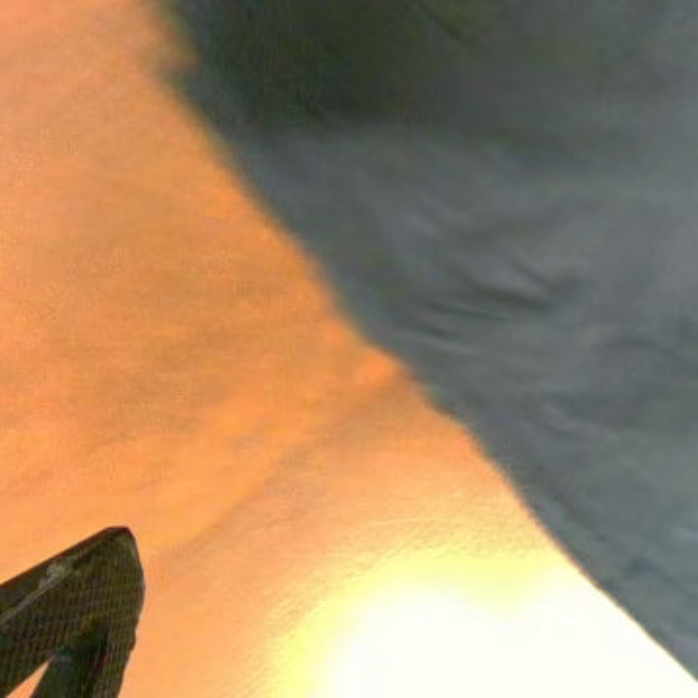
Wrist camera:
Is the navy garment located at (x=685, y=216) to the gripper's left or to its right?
Right.
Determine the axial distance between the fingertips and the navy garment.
22.2 centimeters.
